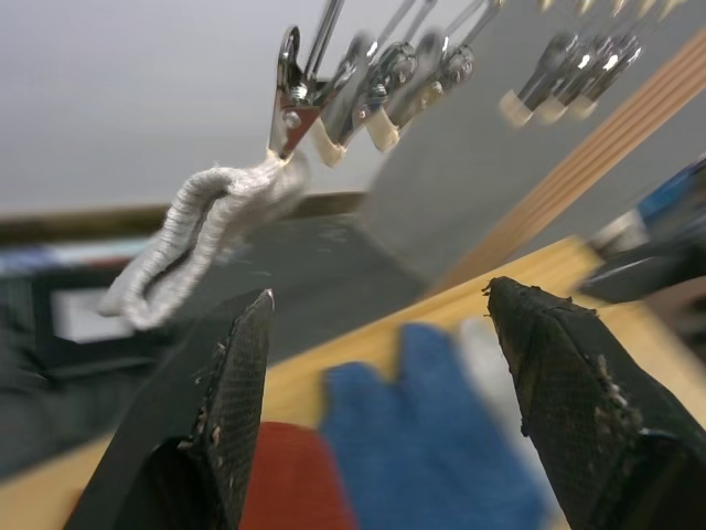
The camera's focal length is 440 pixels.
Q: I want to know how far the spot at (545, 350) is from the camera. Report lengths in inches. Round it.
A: 3 inches
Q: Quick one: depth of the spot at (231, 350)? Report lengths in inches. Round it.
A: 3 inches
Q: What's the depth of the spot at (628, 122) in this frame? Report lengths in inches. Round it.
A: 18 inches
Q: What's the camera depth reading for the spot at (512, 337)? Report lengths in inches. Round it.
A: 4 inches
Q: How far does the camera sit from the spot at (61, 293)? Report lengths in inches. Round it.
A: 35 inches
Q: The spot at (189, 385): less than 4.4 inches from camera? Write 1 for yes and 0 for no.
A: 1
